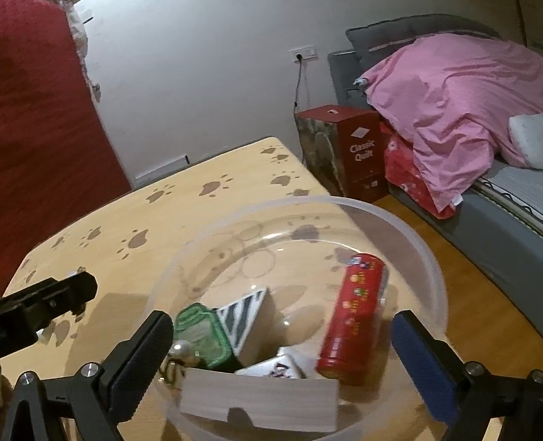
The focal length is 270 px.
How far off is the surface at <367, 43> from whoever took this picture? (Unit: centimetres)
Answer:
130.5 centimetres.
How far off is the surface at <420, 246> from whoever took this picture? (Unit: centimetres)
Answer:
17.1 centimetres.
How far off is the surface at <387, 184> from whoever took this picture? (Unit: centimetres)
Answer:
143.3 centimetres.
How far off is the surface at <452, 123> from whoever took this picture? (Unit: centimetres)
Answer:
80.4 centimetres.
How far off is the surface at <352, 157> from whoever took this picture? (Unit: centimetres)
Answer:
131.8 centimetres.
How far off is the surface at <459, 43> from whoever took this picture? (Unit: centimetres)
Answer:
92.3 centimetres.
